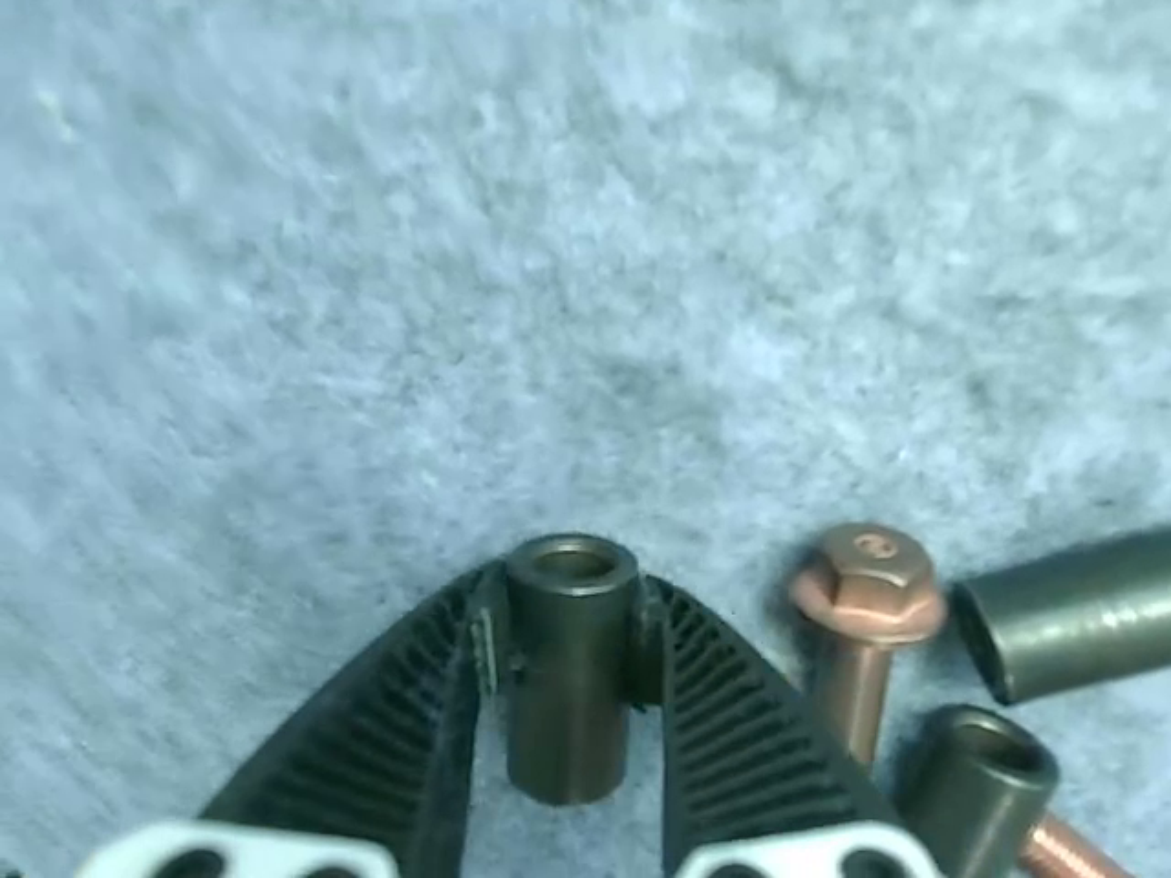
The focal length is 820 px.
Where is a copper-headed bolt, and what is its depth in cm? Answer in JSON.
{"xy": [868, 589], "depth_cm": 10.5}
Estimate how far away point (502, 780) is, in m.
0.13
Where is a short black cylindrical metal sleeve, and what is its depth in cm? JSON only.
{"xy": [1071, 621], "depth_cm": 10.6}
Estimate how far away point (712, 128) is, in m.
0.10
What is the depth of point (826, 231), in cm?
10.5
